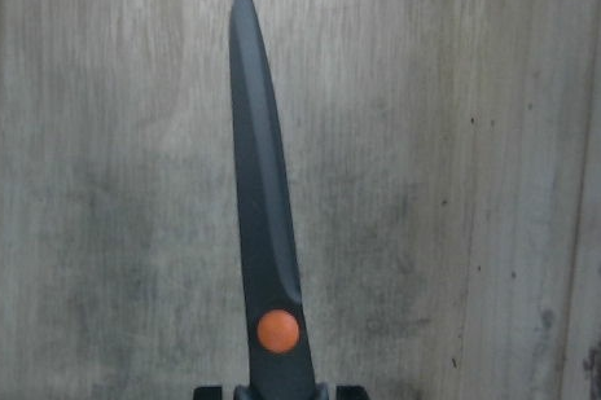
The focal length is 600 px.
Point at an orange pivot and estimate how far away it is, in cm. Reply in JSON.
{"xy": [276, 332], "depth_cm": 14.1}
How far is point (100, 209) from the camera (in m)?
0.183
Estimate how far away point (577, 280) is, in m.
0.169
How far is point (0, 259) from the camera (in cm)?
17.9
